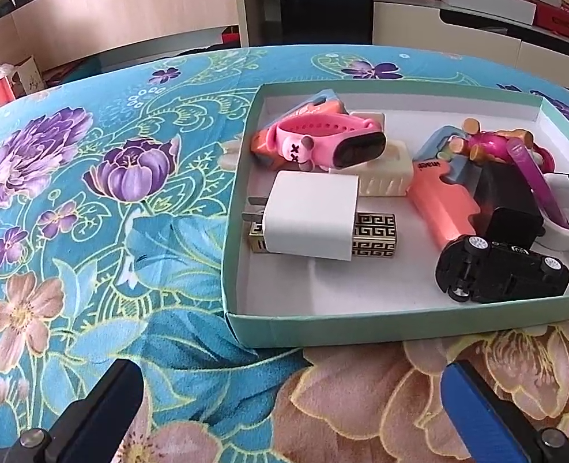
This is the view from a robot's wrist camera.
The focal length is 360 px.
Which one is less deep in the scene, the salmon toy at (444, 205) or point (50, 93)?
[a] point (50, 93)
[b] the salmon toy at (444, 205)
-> b
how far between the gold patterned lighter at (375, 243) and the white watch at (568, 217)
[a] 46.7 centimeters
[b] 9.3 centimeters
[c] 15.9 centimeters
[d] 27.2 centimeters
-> c
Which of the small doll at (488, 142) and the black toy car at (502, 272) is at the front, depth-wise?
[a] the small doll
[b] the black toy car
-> b
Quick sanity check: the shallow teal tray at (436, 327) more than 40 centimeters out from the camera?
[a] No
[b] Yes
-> a
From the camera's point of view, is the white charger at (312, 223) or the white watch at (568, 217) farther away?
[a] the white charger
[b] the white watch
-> b
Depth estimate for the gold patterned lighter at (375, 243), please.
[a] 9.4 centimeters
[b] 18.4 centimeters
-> b
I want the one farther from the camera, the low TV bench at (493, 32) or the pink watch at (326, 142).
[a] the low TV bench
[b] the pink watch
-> a
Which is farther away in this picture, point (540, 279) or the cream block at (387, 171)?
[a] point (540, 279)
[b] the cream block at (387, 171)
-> b
